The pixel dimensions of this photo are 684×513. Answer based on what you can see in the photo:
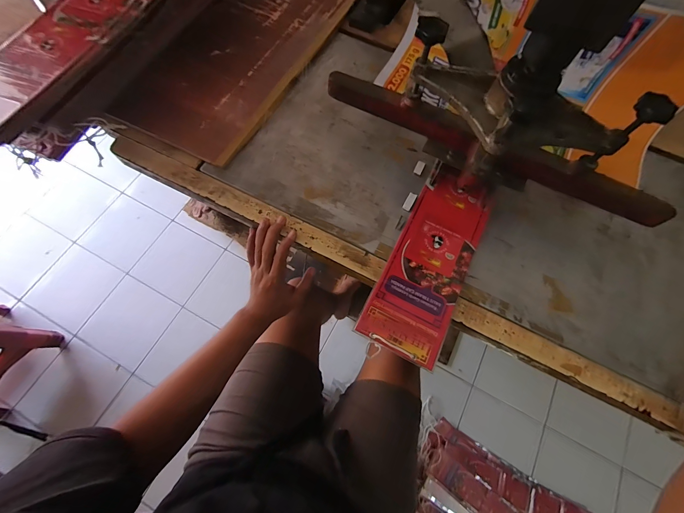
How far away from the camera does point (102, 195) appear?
151.7cm

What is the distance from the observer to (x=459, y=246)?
44.1 cm

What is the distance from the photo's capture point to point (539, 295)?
16.66 inches

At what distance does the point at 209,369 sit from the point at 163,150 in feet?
1.187

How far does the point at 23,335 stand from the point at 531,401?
197.5 cm

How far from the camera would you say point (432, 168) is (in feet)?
1.600

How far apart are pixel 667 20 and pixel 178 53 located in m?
0.778

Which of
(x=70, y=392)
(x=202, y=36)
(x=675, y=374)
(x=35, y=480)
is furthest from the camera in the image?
(x=70, y=392)

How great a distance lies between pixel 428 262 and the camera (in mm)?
430

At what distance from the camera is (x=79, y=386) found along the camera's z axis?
1.246m

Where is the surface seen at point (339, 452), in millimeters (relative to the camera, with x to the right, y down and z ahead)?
(-5, 340, 523)

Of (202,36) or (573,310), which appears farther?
(202,36)

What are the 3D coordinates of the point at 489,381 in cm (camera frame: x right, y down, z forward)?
(60.6, 51.4, 123.5)

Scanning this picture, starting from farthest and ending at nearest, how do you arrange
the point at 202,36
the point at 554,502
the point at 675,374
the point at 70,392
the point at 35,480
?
1. the point at 70,392
2. the point at 554,502
3. the point at 202,36
4. the point at 675,374
5. the point at 35,480

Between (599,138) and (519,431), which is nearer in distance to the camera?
(599,138)

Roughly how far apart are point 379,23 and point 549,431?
4.949 ft

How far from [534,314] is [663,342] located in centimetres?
18.1

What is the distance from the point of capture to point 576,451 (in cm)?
115.8

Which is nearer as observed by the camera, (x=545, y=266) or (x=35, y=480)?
(x=35, y=480)

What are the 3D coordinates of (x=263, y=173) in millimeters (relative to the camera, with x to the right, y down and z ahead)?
(-125, -133, 479)

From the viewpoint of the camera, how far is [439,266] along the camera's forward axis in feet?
1.404

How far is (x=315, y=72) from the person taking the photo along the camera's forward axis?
559mm

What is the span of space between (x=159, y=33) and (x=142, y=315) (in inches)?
50.16
